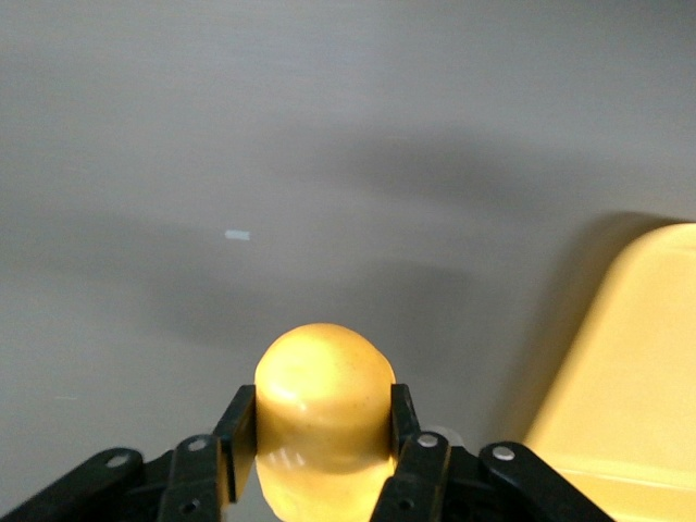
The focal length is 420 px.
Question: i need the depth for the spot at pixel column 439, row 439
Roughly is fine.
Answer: Approximately 12 cm.

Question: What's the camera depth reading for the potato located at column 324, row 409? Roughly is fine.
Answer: Approximately 14 cm.

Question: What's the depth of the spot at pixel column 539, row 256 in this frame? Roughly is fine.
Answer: Approximately 28 cm.

